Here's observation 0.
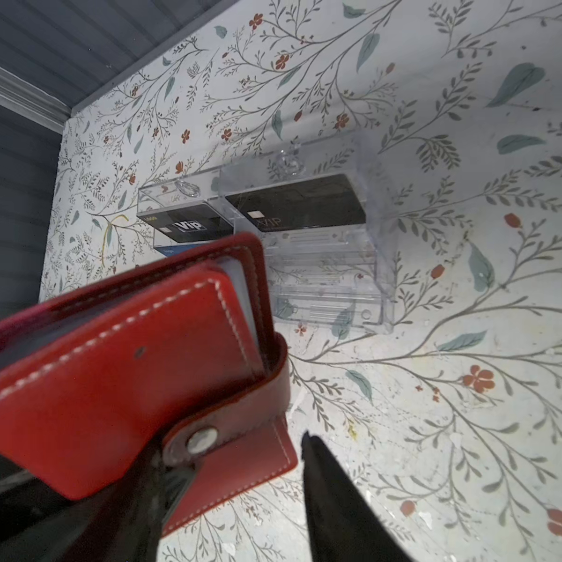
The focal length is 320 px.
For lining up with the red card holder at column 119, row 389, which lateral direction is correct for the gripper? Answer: Left
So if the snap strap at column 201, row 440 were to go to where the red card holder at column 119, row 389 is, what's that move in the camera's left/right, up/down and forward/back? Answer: Left by 1.7 cm, up by 2.1 cm and back by 1.9 cm
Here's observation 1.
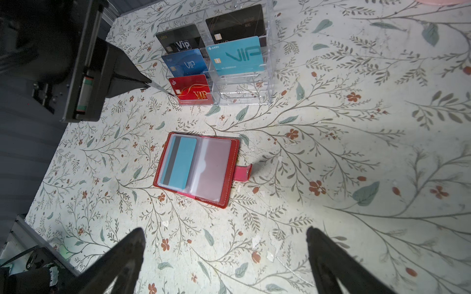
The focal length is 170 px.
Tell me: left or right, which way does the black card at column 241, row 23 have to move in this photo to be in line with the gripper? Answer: Left
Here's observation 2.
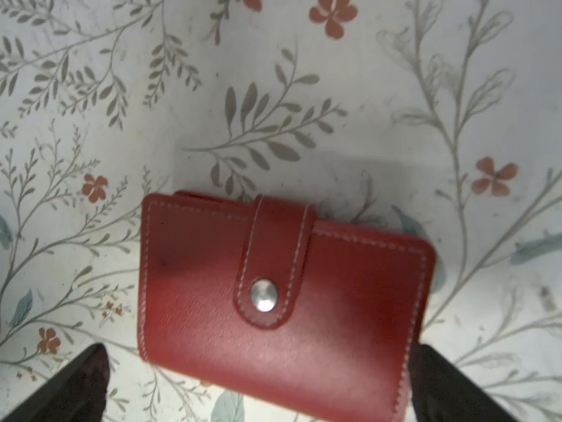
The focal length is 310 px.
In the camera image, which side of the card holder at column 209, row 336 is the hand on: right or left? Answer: Right
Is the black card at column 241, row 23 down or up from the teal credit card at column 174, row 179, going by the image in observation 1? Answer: Up
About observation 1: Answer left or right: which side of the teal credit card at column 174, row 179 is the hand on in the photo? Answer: Right
